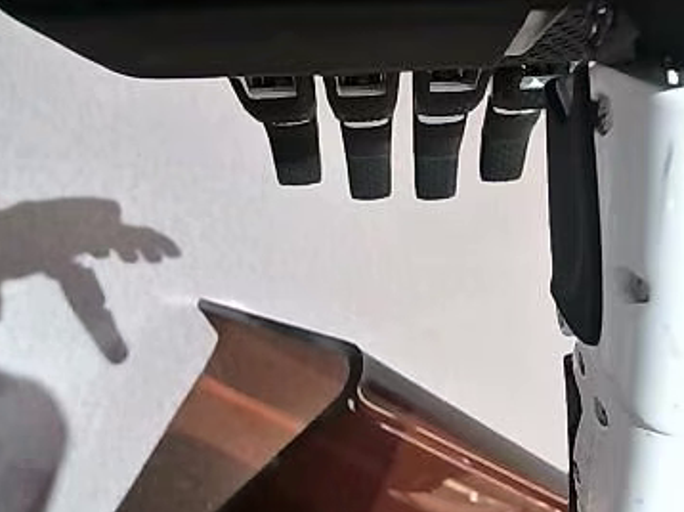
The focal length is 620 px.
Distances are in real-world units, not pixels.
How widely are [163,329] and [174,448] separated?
0.098 meters

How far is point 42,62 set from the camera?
505 mm

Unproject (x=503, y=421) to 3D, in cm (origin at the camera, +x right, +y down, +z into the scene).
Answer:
(18.2, 18.7, 68.4)

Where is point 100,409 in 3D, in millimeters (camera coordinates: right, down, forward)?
(-186, 119, 502)

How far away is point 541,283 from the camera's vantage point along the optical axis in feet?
2.432

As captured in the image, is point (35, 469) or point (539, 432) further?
point (539, 432)

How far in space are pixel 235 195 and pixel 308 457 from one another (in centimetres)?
29.5

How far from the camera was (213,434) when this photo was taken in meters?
0.544

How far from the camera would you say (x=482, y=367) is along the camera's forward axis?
68.0 cm

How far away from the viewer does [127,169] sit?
0.527 meters

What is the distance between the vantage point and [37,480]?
0.478 metres

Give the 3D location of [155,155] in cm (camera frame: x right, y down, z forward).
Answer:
(-15.7, -8.5, 53.9)

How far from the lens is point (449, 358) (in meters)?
0.659

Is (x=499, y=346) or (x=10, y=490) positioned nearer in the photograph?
(x=10, y=490)

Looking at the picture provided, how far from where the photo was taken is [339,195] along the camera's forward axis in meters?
0.620

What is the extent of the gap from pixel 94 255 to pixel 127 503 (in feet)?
0.646

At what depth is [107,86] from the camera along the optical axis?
1.728 ft

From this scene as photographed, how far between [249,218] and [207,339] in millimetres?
113

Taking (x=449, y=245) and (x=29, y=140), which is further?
(x=449, y=245)

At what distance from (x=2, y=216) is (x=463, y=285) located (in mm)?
439

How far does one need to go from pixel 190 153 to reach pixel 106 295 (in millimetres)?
139
